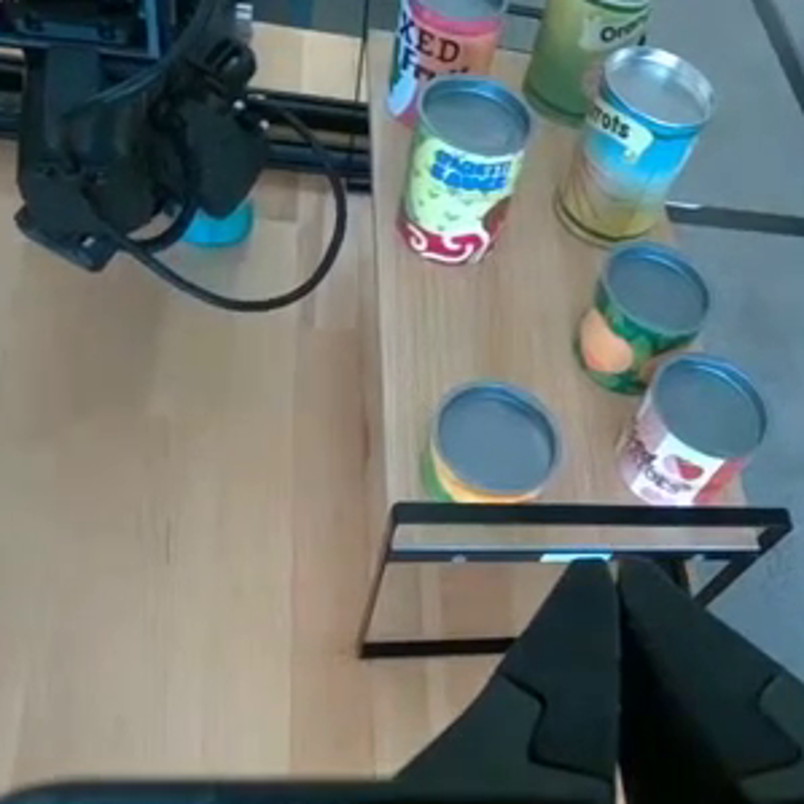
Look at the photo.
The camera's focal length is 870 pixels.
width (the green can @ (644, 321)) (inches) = 2.1
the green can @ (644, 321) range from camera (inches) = 17.8
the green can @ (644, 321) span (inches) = 3.3
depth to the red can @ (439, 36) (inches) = 20.5
